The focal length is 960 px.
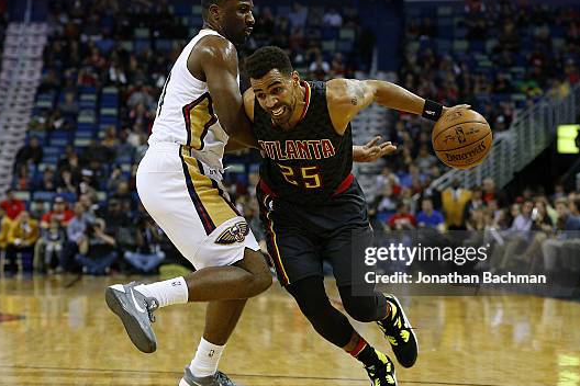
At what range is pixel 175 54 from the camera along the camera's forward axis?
20.9 metres

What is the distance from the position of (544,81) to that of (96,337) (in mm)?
14803

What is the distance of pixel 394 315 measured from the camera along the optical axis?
493 cm

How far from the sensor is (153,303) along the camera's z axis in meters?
4.32

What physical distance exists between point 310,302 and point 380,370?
1.57 feet

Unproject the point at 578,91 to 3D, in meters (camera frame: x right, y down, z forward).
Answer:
(5.71, -2.01, 19.08)

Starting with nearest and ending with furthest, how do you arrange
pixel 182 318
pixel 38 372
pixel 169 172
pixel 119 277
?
pixel 169 172 < pixel 38 372 < pixel 182 318 < pixel 119 277

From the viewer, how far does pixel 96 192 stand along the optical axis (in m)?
16.5

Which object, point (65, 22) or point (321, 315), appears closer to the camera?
point (321, 315)

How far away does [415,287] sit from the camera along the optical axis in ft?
35.7

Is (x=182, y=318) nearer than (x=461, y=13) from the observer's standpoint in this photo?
Yes

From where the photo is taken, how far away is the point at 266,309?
962 centimetres

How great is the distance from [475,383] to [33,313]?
5.16m

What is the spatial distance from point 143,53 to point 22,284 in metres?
9.12

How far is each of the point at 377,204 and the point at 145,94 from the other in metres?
5.92

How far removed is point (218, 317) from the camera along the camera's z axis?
4871 mm

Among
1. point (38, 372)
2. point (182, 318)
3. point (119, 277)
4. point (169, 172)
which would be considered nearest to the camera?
point (169, 172)

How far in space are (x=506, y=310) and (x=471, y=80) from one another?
11.0m

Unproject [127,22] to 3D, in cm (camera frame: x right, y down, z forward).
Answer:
(-370, -390, 2197)

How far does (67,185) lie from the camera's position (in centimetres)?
1650

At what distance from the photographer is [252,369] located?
223 inches

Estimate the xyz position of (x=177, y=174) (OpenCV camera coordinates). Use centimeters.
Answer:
(-53, -9, 454)
